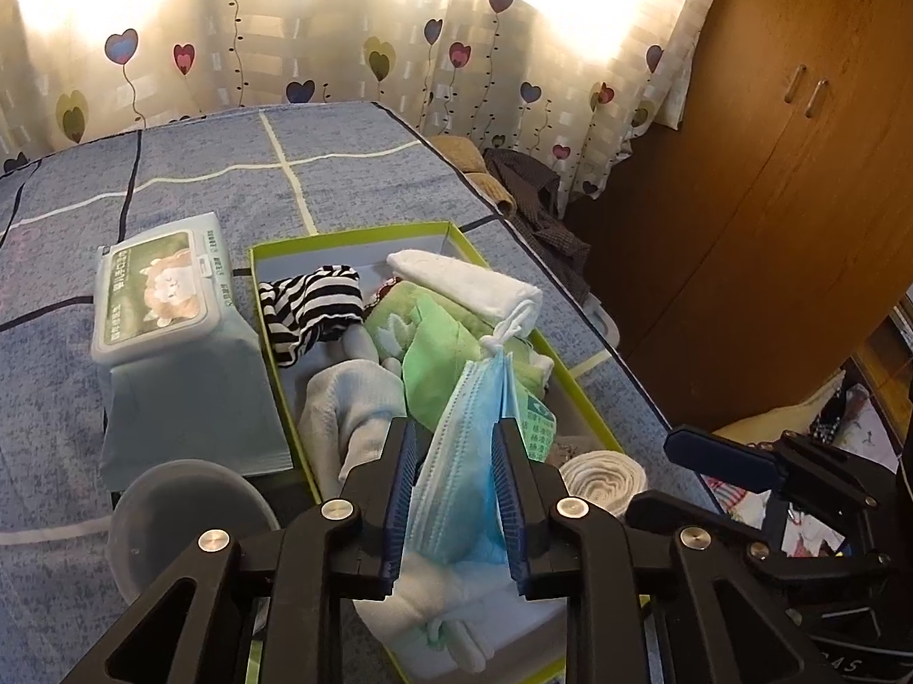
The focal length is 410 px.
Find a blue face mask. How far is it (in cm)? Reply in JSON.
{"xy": [463, 466], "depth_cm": 13.8}
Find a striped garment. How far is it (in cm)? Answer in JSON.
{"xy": [313, 307], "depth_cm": 19.0}
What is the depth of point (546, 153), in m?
0.867
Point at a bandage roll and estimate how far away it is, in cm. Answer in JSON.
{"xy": [606, 476], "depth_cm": 16.3}
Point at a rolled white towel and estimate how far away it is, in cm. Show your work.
Location: (466, 280)
Endpoints: (387, 256), (538, 315)
Apparent span = sqrt((538 - 387)^2 + (315 - 256)^2) = 162 px
True span ≈ 10.6 cm
Distance = focal length * true span / apparent span = 410 * 10.6 / 162 = 26.8 cm
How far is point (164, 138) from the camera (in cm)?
36.1
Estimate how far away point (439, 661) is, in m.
0.140
